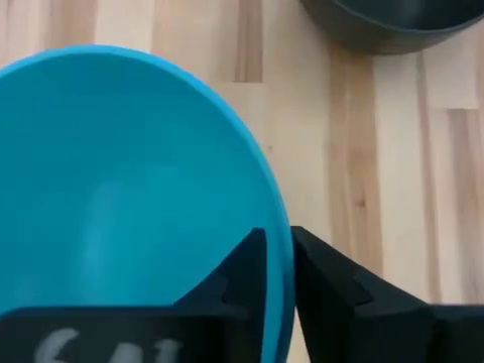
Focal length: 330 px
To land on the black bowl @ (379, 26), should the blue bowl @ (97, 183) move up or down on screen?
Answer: up
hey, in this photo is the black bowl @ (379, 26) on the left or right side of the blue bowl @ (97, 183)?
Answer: right
